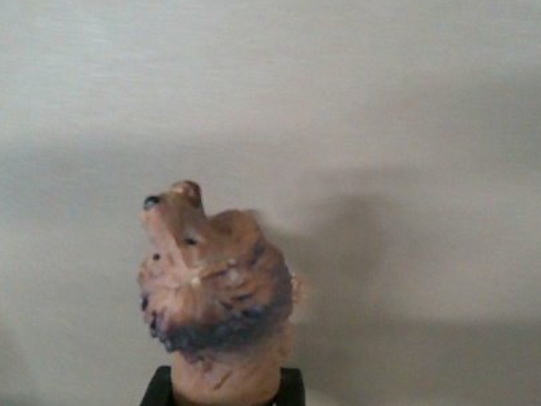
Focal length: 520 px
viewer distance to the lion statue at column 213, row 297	10.2 cm.
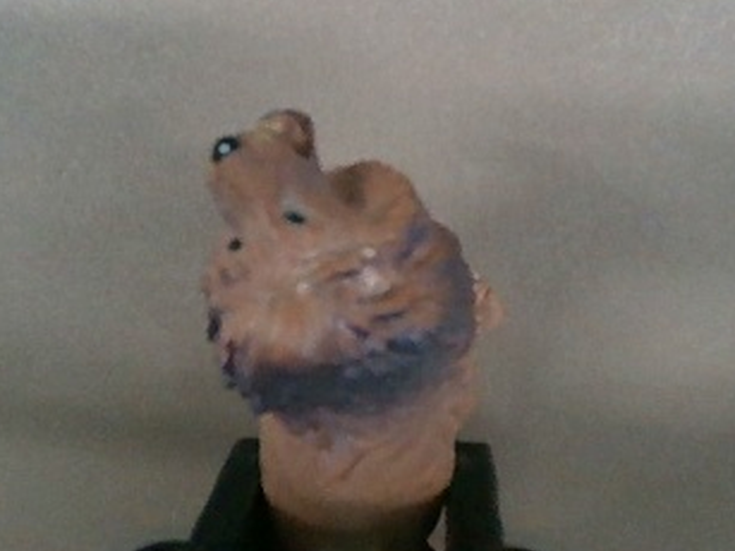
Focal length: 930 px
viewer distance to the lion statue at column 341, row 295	10.3 cm.
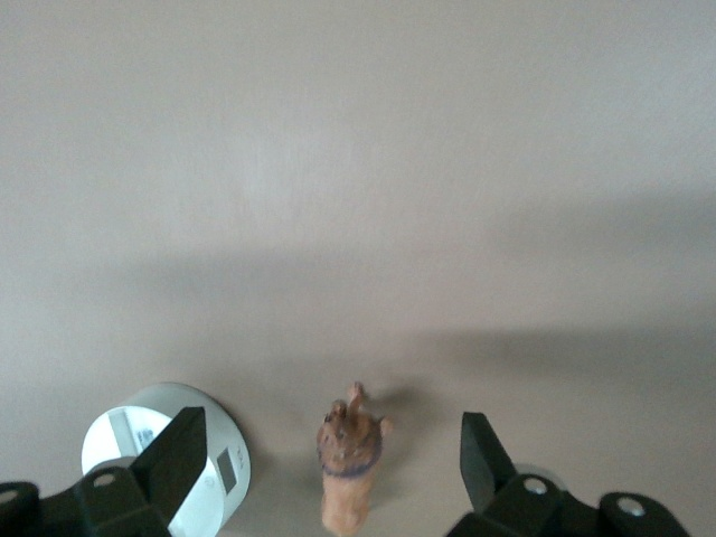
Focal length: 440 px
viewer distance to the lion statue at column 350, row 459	21.9 cm.
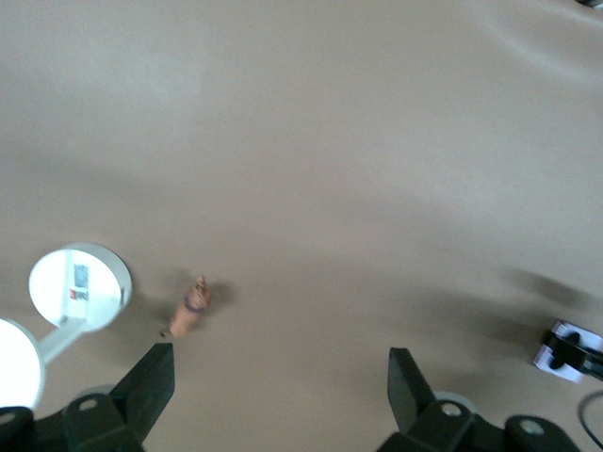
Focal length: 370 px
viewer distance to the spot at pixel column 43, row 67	44.7 cm.
